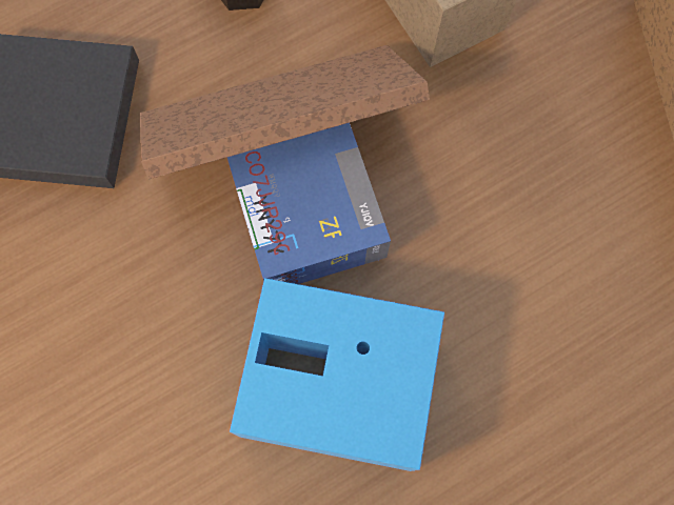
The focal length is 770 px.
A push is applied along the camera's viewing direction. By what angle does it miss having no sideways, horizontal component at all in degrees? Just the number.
17

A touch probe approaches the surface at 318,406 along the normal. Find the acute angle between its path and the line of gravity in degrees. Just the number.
0

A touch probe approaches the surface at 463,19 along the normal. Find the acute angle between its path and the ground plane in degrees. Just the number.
0

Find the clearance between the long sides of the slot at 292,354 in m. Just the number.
0.018

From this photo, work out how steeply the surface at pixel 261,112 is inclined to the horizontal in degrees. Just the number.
42

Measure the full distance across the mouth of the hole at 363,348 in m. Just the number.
0.008

